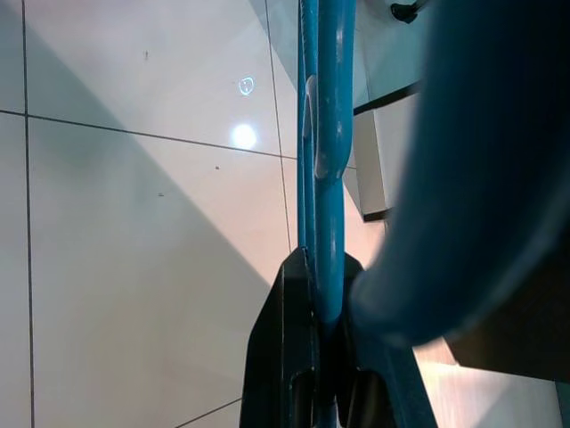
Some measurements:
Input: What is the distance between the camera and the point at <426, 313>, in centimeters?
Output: 7
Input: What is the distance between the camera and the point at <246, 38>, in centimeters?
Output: 93
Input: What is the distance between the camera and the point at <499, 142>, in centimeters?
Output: 6
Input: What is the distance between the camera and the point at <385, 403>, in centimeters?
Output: 6
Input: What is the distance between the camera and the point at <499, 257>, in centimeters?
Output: 7
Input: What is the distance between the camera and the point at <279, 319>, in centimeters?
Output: 7
